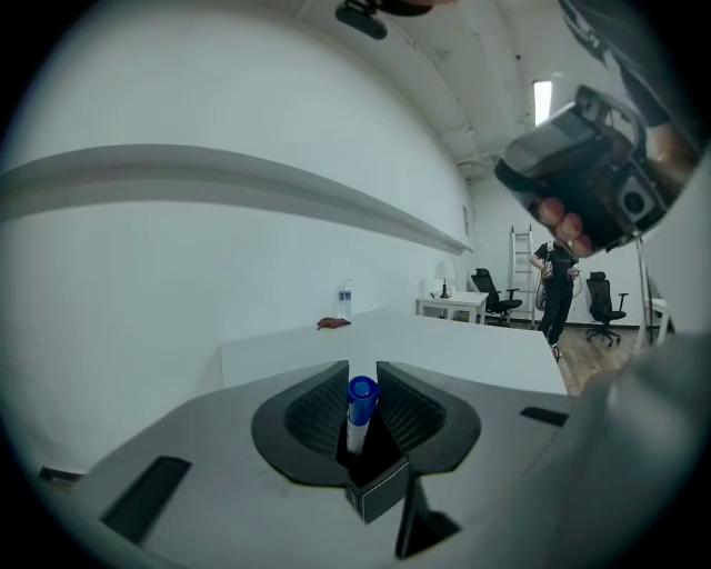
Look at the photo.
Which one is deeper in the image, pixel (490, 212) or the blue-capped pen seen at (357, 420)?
pixel (490, 212)
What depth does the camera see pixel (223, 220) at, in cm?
47.9 centimetres
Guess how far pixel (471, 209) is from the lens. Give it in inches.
111.3 inches
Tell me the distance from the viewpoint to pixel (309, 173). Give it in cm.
57.0 centimetres
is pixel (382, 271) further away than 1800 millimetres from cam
no
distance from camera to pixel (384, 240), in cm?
109.8 centimetres
